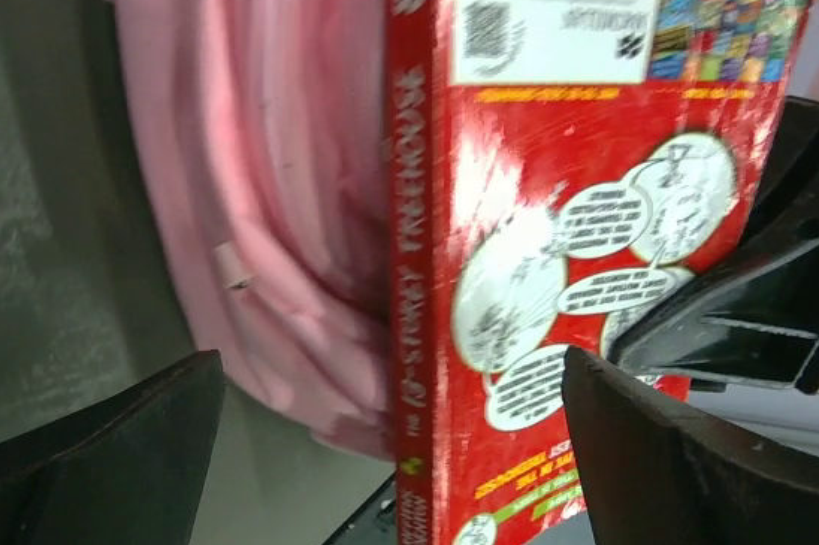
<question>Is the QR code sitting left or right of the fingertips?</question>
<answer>right</answer>
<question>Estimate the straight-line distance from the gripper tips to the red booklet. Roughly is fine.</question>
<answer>approx. 3 inches</answer>
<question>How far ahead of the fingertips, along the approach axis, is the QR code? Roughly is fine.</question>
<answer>approx. 2 inches</answer>
